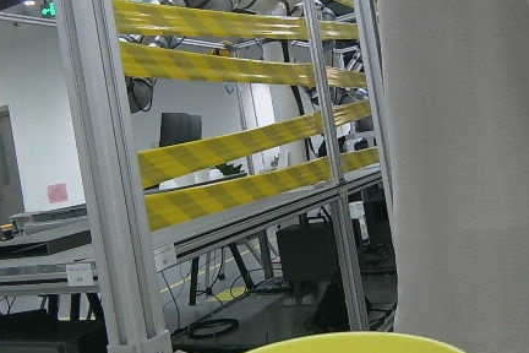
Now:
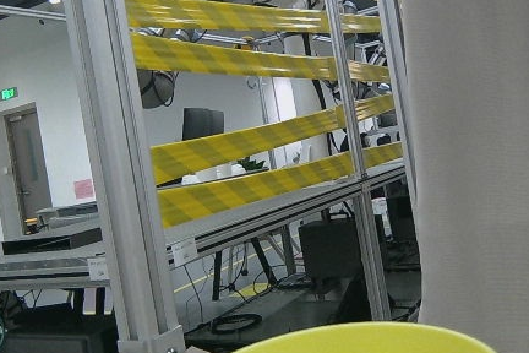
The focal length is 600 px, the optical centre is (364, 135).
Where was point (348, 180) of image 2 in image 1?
[326, 185]
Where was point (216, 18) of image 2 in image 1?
[195, 25]
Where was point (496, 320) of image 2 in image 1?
[469, 321]
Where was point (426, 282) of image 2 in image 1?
[402, 286]
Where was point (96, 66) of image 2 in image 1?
[82, 76]
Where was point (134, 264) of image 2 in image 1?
[119, 269]
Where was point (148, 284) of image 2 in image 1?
[133, 289]
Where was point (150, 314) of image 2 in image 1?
[134, 318]
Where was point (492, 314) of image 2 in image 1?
[466, 315]
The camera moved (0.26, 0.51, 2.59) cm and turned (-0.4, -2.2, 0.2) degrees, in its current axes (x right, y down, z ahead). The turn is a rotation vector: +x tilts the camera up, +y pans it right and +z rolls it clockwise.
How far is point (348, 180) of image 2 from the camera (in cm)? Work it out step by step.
Same point in image 1: (326, 185)
Lens distortion: small
With the camera's turn undone = (326, 185) rotated by (0.4, 2.2, -0.2) degrees = (349, 181)
Parallax in x = 349 - 348 = 1 px, too small to triangulate
Estimated depth ~ 194.1 cm
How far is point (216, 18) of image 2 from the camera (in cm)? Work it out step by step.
Same point in image 1: (195, 25)
Lens distortion: small
With the camera's turn undone = (195, 25) rotated by (0.4, 2.2, -0.2) degrees = (219, 22)
Parallax in y = 22 - 18 = 4 px, too small to triangulate
Estimated depth ~ 157.0 cm
